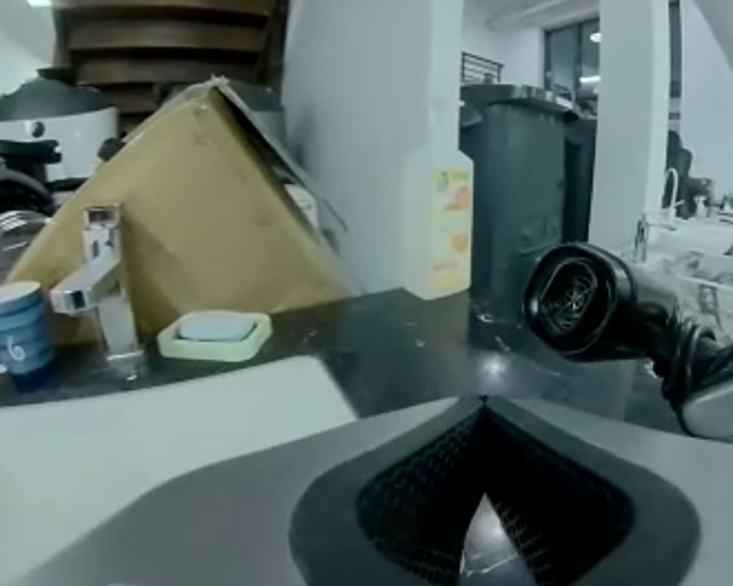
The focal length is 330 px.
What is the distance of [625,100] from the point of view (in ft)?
2.84

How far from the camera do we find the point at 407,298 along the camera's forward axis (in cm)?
53.0

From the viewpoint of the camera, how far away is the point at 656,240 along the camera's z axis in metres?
0.87

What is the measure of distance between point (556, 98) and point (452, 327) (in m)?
0.96

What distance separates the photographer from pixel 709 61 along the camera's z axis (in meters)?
2.15

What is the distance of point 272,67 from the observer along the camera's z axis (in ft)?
6.75

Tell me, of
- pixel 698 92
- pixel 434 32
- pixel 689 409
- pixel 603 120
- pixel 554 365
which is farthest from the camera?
pixel 698 92

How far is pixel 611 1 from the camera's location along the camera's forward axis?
2.493 feet

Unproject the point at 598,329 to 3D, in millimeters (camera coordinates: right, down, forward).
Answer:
(117, 24, 148)

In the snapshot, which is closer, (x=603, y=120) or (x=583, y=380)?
(x=583, y=380)

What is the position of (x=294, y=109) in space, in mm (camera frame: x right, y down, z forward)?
(-488, -1073, 1906)

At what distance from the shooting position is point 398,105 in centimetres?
83.3

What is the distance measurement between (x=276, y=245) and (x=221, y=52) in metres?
2.04

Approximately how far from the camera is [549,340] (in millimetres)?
173

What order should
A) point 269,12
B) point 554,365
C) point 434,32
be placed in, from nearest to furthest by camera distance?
point 554,365
point 434,32
point 269,12

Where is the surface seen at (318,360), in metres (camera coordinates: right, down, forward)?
(-0.055, 0.077, 0.402)

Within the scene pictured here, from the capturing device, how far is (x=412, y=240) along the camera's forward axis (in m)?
0.51

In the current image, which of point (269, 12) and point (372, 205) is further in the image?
point (269, 12)

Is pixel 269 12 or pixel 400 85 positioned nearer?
pixel 400 85

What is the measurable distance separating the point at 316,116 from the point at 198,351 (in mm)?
1427

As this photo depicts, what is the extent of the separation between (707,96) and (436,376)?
5349 mm

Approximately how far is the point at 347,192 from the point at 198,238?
2.944 feet

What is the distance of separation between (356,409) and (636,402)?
0.26m
